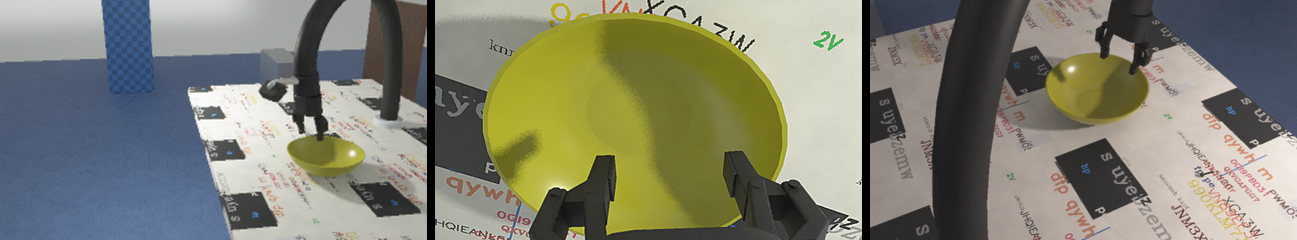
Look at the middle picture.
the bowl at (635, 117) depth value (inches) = 10.1
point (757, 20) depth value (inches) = 8.4
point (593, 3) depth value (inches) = 8.3
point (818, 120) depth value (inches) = 10.0
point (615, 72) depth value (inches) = 9.2
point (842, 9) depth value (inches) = 8.1
